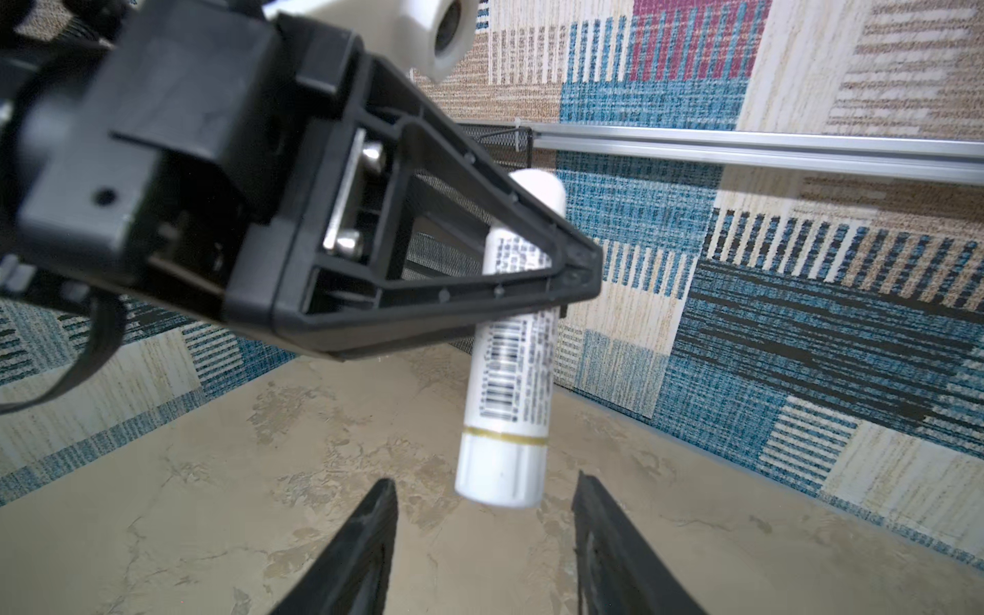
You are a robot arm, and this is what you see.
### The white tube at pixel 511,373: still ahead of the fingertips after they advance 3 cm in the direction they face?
no

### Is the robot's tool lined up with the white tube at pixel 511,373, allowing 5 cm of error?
yes

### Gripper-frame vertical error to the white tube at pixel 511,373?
up 3.0 cm

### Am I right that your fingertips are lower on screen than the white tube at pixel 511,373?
yes

